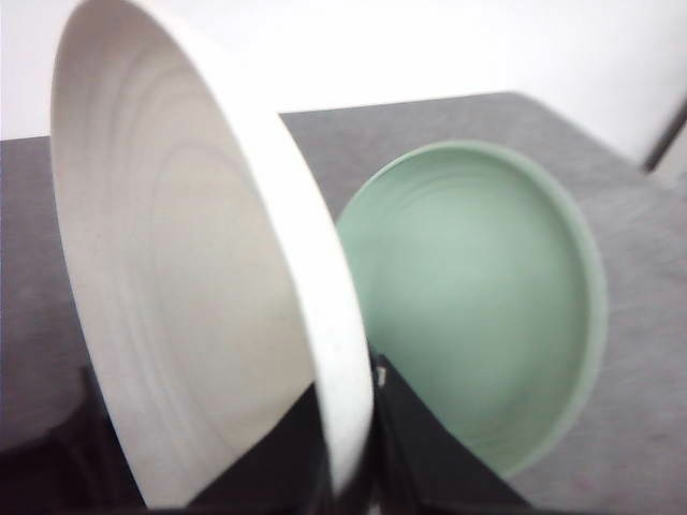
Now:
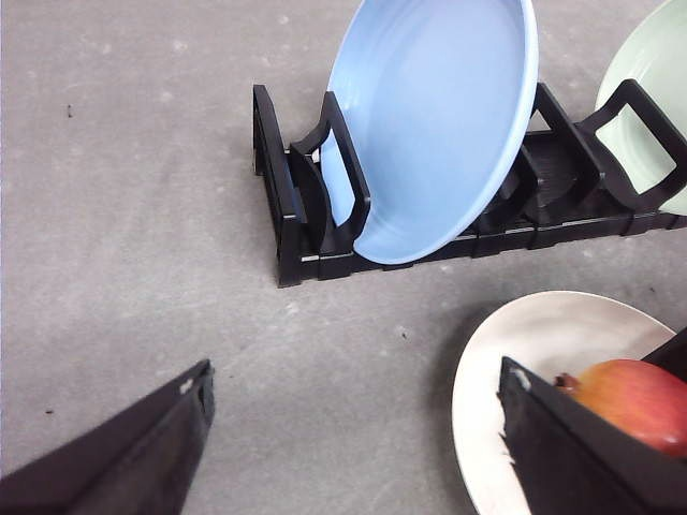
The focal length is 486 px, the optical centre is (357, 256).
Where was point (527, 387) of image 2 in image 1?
on the gripper
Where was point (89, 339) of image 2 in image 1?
out of view
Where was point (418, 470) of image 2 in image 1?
out of view
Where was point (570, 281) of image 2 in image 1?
out of view
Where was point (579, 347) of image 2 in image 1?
out of view
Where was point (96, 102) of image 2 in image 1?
out of view
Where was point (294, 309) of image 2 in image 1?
out of view
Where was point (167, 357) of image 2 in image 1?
out of view
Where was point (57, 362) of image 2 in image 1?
out of view
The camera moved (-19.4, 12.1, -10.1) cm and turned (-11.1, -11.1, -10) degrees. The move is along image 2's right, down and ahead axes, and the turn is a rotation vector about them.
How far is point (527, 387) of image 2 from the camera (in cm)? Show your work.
In image 1: it moves with the camera, so can't triangulate
Estimated depth: about 10.9 cm
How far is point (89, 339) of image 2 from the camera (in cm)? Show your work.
In image 1: out of view, so can't triangulate
Estimated depth: about 30.6 cm
